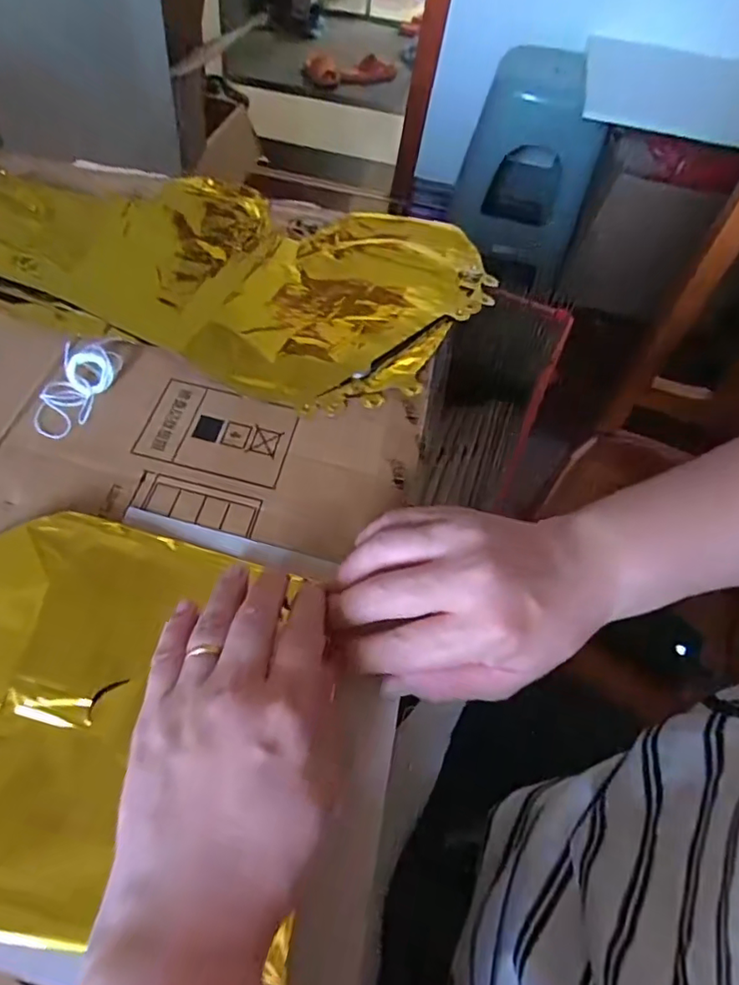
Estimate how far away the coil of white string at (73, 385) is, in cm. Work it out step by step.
Edge pixels: (101, 342), (49, 439)
Physical size: about 6.9 cm
Apparent size = sqrt((101 - 49)^2 + (439 - 342)^2) = 110 px
Focal length: about 560 px
Depth = focal length * physical size / apparent size = 560 * 6.9 / 110 = 35.1 cm
